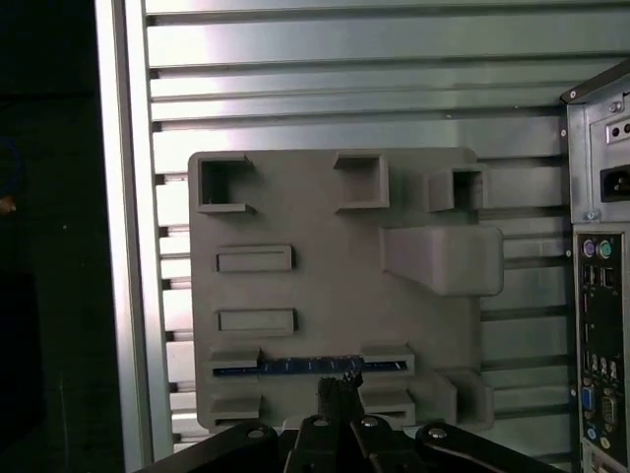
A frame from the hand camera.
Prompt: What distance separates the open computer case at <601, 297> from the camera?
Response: 27.0 centimeters

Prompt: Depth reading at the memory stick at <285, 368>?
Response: 27.5 centimeters

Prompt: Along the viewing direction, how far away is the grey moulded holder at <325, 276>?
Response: 29.2 centimeters

